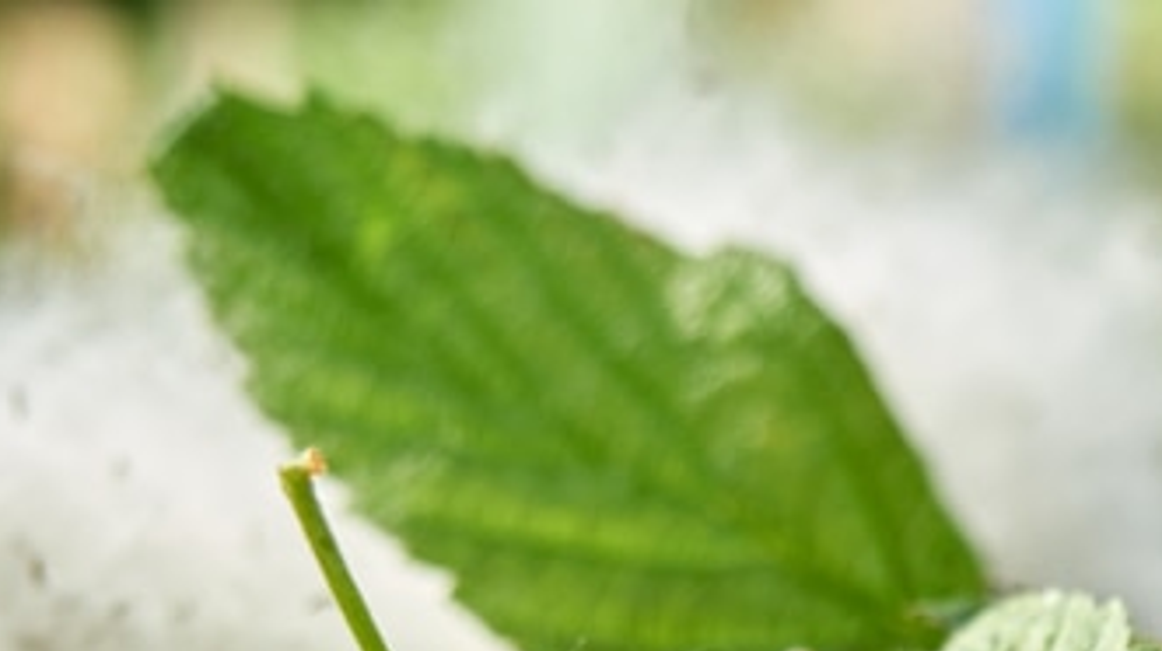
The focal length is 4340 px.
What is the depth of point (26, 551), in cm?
19.4
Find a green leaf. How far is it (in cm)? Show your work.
Position in the image: (568, 404)
Edges: (162, 152), (939, 635)
Size in pixels = sqrt((939 - 162)^2 + (635 - 152)^2) = 915 px
Physical size: about 4.1 cm
Depth = focal length * physical size / size in pixels = 4340 * 4.1 / 915 = 19.4 cm
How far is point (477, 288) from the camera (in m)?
0.20
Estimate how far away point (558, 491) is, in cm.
19.4
